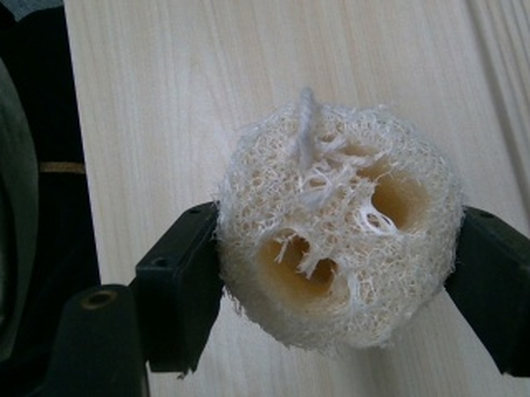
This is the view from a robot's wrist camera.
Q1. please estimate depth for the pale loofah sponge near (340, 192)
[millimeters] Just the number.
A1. 74

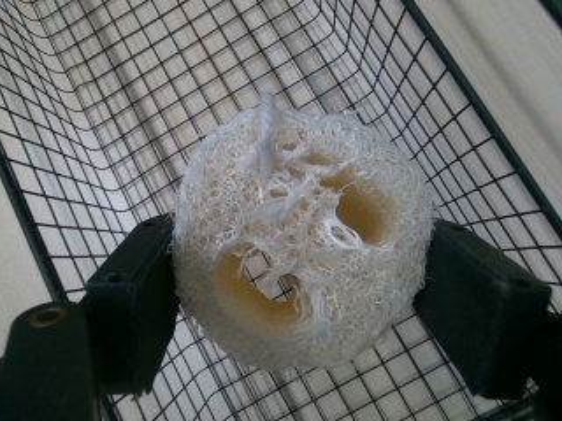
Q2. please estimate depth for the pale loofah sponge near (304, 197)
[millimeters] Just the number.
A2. 74

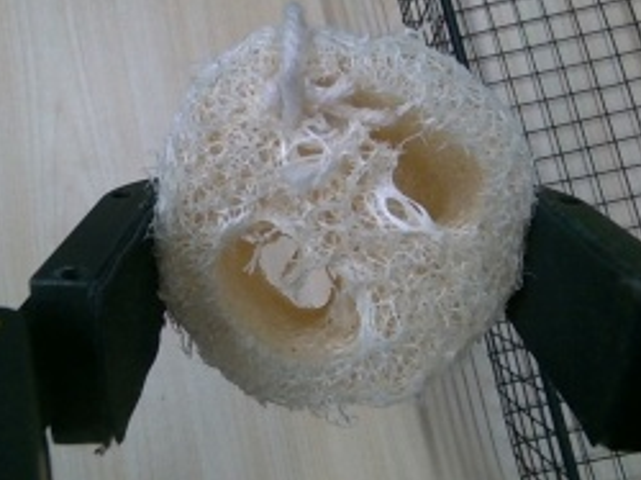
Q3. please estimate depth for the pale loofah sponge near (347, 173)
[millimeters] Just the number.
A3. 75

